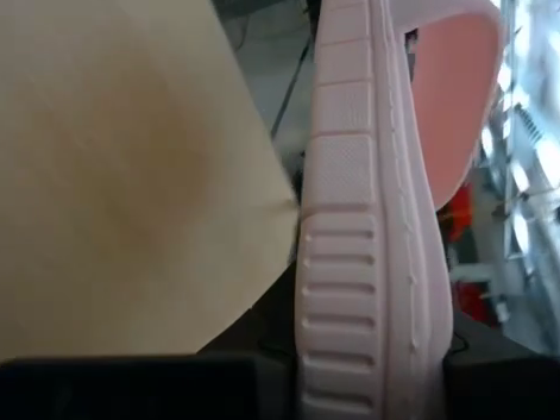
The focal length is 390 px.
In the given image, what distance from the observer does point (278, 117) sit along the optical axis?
3331mm

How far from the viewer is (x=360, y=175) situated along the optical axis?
75 mm

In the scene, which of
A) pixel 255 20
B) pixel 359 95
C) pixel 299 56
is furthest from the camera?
pixel 299 56

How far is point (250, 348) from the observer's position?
6.0cm

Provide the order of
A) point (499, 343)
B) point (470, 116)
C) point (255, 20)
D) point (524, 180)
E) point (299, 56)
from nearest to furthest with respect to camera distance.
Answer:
point (499, 343), point (470, 116), point (255, 20), point (299, 56), point (524, 180)

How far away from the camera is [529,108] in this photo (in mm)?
4638

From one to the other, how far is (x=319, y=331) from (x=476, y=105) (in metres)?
0.12

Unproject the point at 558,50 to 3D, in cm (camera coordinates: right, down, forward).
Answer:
(312.7, -179.3, 411.5)

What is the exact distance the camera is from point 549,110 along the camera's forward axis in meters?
4.30

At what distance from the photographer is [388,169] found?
7.5 centimetres

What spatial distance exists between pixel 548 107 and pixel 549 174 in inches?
31.47

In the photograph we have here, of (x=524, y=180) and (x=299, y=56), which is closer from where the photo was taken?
(x=299, y=56)

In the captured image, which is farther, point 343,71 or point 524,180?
point 524,180

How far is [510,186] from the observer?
4727mm

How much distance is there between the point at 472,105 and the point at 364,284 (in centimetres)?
11.4

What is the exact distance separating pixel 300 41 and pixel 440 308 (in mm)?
4396

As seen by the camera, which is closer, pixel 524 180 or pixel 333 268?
pixel 333 268

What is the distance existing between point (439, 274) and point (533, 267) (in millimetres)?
5284

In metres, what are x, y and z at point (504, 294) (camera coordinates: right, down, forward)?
(2.744, 1.030, 4.502)

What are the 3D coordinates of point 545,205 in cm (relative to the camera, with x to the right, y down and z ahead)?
(309.3, -5.6, 427.6)

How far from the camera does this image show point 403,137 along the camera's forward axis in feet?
0.26

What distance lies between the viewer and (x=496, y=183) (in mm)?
4822
